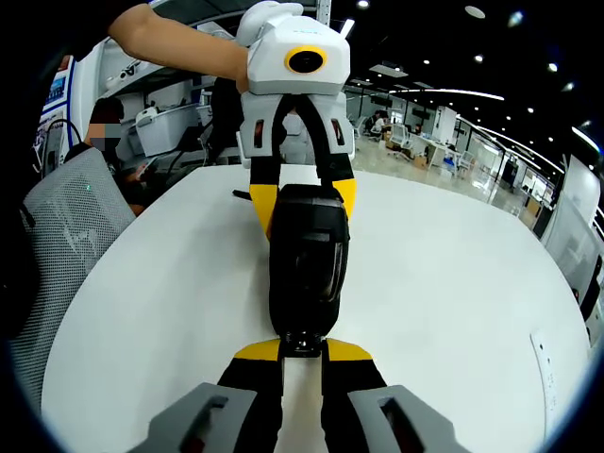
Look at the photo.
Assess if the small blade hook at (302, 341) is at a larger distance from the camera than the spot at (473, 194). No
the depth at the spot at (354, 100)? 4451mm
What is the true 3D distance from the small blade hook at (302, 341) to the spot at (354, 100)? 6061mm
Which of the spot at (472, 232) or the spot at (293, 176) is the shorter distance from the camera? The spot at (472, 232)
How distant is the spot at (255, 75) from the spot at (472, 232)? 413mm
